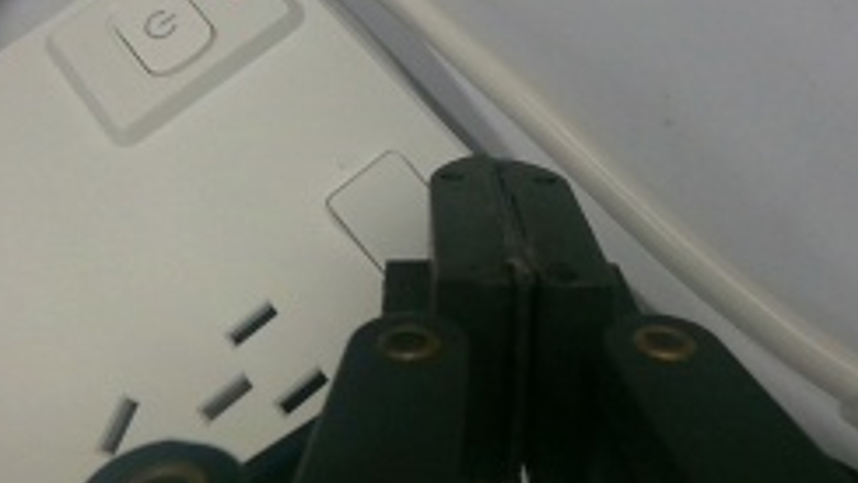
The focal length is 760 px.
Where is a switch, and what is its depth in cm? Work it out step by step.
Position in the image: (155, 22)
Edge pixels: (134, 49), (188, 4)
Size in pixels = √((188 − 134)² + (49 − 4)²) = 70 px
Real size ≈ 1.2 cm
Depth = focal length × real size / size in pixels = 760 × 1.2 / 70 = 13.0 cm
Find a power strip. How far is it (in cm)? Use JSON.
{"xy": [134, 211], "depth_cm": 11.8}
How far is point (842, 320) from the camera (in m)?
0.129
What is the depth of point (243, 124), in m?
0.122
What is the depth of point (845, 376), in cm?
10.5
